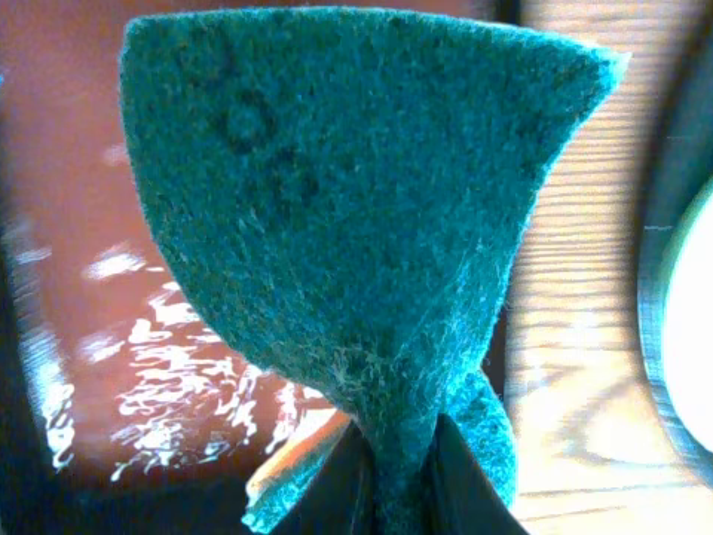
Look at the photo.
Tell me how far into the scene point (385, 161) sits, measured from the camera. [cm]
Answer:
7.6
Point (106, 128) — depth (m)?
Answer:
0.178
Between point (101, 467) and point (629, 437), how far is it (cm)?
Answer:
26.1
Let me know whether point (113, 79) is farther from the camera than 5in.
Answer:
Yes.
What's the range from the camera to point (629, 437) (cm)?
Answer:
25.4
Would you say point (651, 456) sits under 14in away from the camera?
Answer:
Yes.
